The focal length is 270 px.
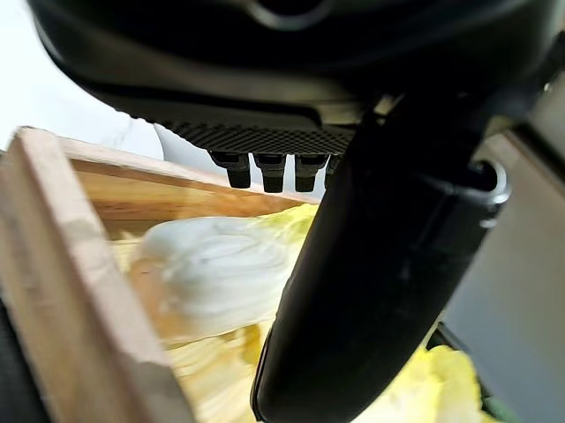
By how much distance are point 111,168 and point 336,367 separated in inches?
6.19

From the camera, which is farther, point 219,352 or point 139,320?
point 219,352

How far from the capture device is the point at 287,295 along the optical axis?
72mm

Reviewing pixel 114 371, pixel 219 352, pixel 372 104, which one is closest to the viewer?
pixel 372 104

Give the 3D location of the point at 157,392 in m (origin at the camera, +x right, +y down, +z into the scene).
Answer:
(-0.048, 0.059, 0.093)

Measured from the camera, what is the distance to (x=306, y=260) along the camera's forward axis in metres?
0.064

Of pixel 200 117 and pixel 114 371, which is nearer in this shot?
pixel 200 117

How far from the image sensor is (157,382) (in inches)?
3.73

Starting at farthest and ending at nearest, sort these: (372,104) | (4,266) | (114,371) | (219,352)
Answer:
1. (219,352)
2. (4,266)
3. (114,371)
4. (372,104)

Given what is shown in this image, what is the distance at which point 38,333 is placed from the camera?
10.7cm

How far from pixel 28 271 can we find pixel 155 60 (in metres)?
0.116

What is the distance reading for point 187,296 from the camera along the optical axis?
0.411 feet

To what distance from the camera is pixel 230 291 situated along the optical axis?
14.2 centimetres

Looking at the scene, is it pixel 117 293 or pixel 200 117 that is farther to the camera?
pixel 117 293

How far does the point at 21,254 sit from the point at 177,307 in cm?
6.7

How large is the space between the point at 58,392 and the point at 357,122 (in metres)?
0.145

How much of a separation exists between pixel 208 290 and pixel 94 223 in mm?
58

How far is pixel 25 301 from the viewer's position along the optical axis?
110 mm

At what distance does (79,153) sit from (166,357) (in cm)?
11.0

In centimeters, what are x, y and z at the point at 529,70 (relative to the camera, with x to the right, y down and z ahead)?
(4.1, -2.7, 4.6)

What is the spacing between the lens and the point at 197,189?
0.212m

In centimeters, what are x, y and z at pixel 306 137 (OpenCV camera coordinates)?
(0.3, -2.3, 7.2)

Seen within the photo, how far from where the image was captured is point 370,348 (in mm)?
61
